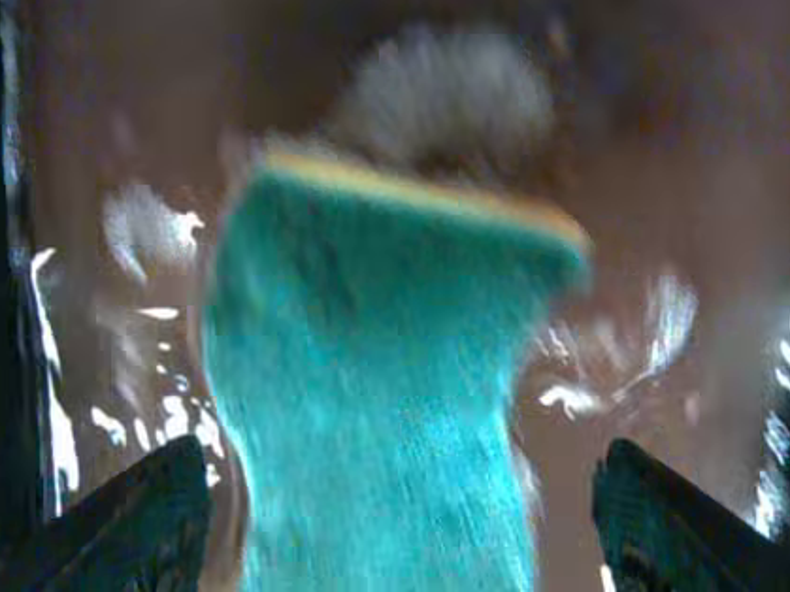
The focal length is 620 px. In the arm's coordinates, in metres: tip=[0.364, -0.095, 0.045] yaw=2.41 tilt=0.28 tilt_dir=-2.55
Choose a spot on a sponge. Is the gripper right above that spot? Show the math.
Sponge: pixel (387, 281)
Going straight down, the gripper lands at: (385, 369)
Error right in the image ≈ 0.000 m
Error up in the image ≈ 0.020 m
Image right, in the arm's axes = (cos(yaw), sin(yaw)) = (cos(2.41), sin(2.41)) = (-0.744, 0.668)
Image up, in the arm's axes = (-sin(yaw), cos(yaw)) = (-0.668, -0.744)
Move = error right × image right + error up × image up = 0.000 × (-0.744, 0.668) + 0.020 × (-0.668, -0.744) = (-0.013, -0.015) m
Goal = tip + move = (0.364, -0.095) + (-0.013, -0.015) = (0.351, -0.110) m
Length of the move = √((-0.013)² + (-0.015)²) = 0.01985 m
Lined up (within 0.02 m)? 0.01985 < 0.02, so yes
